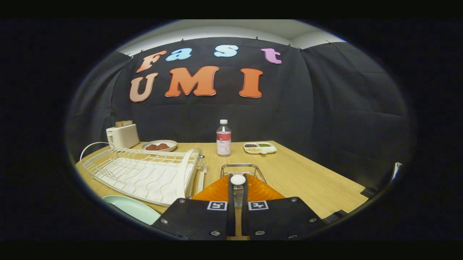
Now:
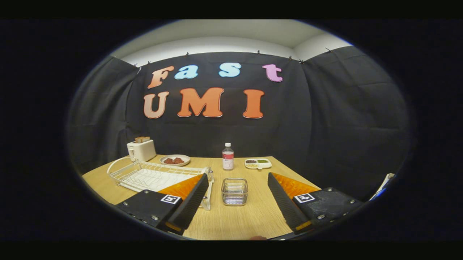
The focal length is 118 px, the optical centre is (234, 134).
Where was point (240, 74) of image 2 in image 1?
[237, 55]
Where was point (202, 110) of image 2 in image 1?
[192, 88]
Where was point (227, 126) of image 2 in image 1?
[221, 105]
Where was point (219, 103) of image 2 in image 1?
[212, 80]
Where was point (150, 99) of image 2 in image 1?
[137, 82]
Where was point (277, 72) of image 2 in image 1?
[276, 55]
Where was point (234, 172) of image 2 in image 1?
[232, 159]
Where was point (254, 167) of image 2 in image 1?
[256, 151]
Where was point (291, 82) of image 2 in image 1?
[291, 66]
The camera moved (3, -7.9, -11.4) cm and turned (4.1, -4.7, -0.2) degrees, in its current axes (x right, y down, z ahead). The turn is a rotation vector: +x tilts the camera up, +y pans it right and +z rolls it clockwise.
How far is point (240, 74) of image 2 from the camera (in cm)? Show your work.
Match in image 1: (237, 55)
Lens distortion: too large to triangulate
Estimated depth: about 79.2 cm
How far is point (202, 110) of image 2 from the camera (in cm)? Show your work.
Match in image 1: (192, 88)
Lens distortion: too large to triangulate
Estimated depth: about 81.3 cm
